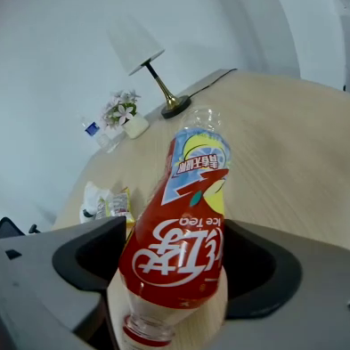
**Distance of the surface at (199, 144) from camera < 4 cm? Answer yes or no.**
No

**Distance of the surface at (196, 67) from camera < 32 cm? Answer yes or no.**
No

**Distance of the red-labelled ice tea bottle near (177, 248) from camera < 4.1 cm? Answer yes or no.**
No

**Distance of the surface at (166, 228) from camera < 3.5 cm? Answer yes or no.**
No

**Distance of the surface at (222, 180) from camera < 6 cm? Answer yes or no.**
No

